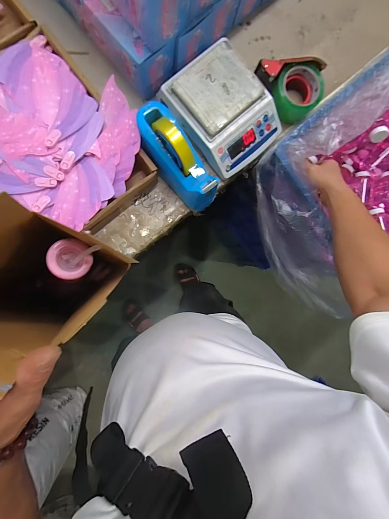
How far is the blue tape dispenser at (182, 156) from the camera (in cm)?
48.6
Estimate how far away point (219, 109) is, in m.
0.482
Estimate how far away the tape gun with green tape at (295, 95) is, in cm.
55.3
